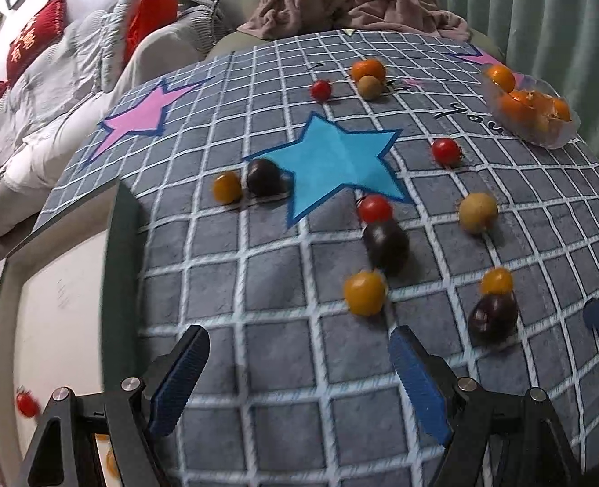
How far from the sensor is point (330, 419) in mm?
108

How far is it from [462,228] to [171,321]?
189 millimetres

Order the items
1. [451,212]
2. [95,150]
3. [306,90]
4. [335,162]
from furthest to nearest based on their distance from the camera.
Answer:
1. [95,150]
2. [306,90]
3. [335,162]
4. [451,212]

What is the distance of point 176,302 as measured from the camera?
0.498 ft

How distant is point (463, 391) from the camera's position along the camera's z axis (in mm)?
63

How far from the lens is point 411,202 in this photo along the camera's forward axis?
16.7 cm

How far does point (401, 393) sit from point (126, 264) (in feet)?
0.61

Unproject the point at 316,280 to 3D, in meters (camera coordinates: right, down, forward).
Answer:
(0.009, 0.020, 0.148)

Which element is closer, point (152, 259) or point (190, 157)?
point (152, 259)

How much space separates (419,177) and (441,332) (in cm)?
11.1

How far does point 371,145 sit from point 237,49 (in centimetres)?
66.9

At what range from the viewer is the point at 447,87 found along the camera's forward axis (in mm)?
255

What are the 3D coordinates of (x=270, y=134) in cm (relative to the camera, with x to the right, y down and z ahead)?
(-2.6, -9.8, 23.0)

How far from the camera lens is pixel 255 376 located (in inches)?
4.84

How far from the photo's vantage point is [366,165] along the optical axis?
19.0cm

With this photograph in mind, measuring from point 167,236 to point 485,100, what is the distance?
34.2 centimetres

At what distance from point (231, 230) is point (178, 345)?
97mm

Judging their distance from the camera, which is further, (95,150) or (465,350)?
(95,150)

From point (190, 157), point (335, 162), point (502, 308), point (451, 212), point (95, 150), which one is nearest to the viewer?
point (502, 308)

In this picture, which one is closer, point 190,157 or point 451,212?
point 451,212

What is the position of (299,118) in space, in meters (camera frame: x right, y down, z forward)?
(0.000, -0.118, 0.238)

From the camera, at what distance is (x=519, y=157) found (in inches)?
7.13

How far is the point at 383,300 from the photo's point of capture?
12.5 centimetres
